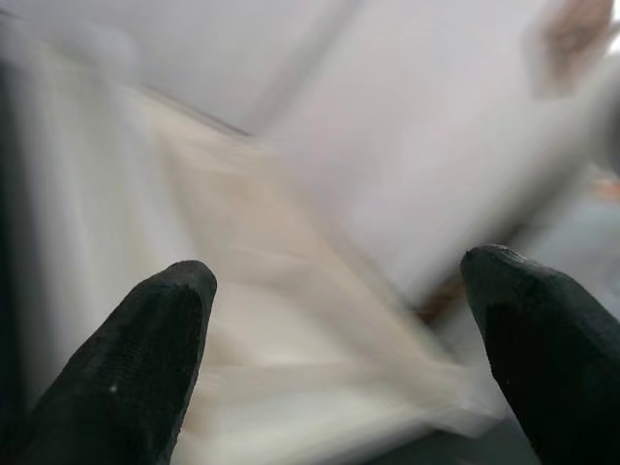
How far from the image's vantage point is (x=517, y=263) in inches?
3.24

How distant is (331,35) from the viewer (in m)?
0.826

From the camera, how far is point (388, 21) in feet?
2.714

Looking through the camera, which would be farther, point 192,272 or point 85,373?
point 192,272

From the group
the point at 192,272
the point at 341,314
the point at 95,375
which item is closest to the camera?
the point at 95,375

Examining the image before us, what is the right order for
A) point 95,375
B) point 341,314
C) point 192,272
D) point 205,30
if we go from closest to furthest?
1. point 95,375
2. point 192,272
3. point 341,314
4. point 205,30

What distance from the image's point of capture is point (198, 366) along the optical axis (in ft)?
0.304

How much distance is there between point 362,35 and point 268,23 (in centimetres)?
19.6

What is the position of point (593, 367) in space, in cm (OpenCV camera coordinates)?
(4.2, 2.0, 6.0)

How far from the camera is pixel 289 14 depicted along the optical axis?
0.798 metres

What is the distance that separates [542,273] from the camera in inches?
2.97

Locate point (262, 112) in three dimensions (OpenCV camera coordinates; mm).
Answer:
(-114, -263, 868)

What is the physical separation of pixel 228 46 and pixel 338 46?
0.753ft

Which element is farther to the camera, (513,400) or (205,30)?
(205,30)

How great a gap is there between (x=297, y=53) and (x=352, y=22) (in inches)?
5.03

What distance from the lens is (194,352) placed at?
0.281 ft

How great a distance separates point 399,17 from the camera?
2.709ft

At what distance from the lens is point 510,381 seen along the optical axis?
7.9 cm

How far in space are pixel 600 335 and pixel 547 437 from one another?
0.021 metres

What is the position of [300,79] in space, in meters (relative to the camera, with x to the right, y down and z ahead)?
(-0.029, -0.330, 0.854)

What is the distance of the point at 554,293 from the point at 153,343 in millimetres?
69

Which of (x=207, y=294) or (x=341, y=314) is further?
(x=341, y=314)
